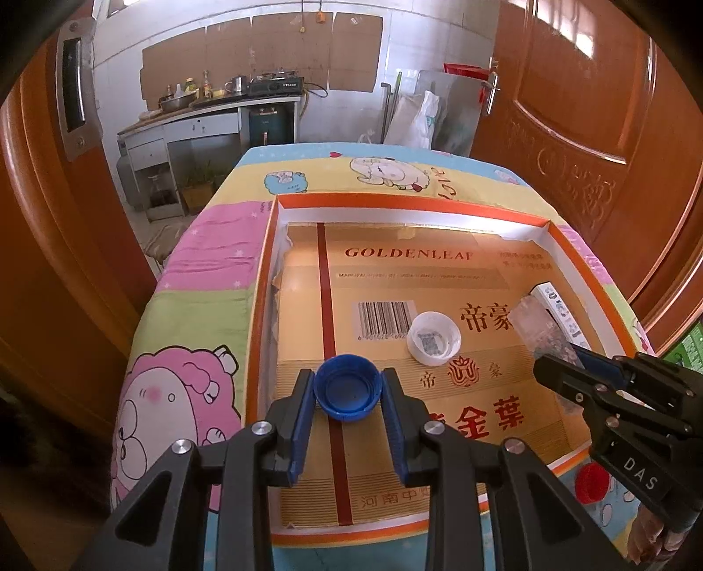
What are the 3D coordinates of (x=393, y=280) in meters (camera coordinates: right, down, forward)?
(0.031, -0.019, 0.189)

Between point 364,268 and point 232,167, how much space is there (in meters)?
1.785

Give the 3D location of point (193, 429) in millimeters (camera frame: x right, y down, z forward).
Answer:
(-82, 64, 114)

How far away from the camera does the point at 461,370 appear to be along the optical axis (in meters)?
0.148

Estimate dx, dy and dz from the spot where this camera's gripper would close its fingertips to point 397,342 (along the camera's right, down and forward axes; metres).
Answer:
(0.029, -0.014, 0.025)

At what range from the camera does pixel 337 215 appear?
22.4 centimetres

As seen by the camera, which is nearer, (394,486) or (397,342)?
(394,486)

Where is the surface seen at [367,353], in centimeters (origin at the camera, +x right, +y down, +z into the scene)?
(1.0, 2.6, 15.0)

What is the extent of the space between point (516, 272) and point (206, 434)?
0.873 ft

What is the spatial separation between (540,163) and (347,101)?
4.970ft

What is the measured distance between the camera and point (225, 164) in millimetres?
1492

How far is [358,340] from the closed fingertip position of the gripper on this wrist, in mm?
29

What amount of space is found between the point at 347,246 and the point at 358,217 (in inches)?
1.44

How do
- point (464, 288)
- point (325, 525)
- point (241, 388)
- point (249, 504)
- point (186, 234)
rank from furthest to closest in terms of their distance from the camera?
point (186, 234) > point (464, 288) > point (241, 388) > point (325, 525) > point (249, 504)

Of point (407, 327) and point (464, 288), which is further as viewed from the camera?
point (464, 288)

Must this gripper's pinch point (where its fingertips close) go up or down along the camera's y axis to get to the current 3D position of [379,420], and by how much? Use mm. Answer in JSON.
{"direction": "down", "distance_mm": 23}

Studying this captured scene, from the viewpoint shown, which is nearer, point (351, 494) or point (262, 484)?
point (262, 484)

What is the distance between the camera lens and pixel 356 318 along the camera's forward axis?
0.164 metres

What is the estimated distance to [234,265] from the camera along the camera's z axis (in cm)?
19.4

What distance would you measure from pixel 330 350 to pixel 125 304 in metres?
0.151

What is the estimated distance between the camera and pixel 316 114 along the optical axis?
1554 millimetres

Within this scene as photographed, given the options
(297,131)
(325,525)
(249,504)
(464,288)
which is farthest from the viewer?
(297,131)

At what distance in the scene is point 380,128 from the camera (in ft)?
5.453

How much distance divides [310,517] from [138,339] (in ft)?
0.496

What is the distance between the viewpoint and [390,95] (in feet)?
4.890

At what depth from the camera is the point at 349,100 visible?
1504 mm

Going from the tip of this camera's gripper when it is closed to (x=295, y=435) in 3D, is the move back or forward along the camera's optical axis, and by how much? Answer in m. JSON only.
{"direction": "back", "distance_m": 0.054}
